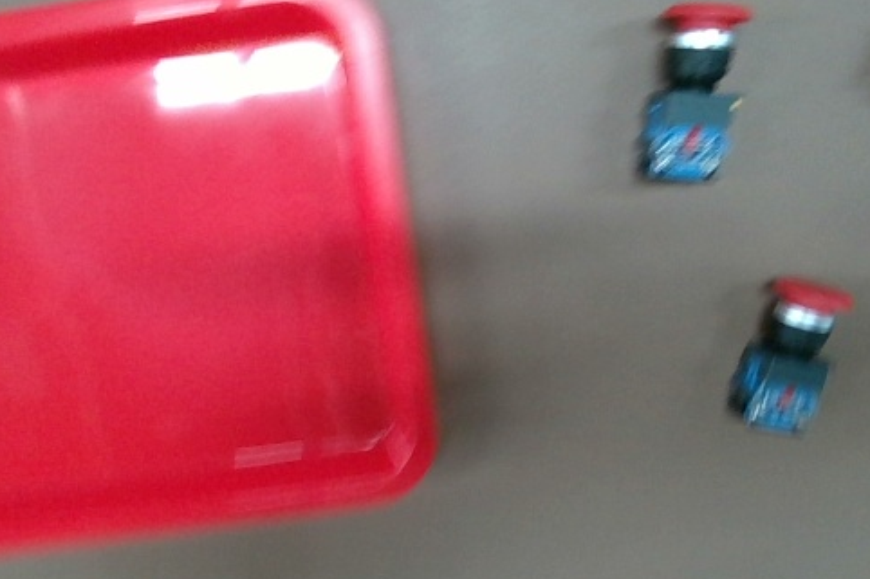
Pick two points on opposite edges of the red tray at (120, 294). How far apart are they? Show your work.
True size ≈ 26.4 cm
Opposite edges: (67, 3), (140, 532)
Size in pixels = √((140 − 67)² + (532 − 3)²) = 534 px
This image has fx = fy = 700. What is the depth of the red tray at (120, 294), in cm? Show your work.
Distance from the camera = focal length × true size ÷ size in pixels = 700 × 26.4 ÷ 534 = 34.6 cm
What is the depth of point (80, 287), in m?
0.371
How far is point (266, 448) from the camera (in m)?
0.399
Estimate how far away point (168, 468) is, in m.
0.402
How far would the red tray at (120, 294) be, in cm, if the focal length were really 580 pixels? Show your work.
Distance from the camera = focal length × true size ÷ size in pixels = 580 × 26.4 ÷ 534 = 28.7 cm
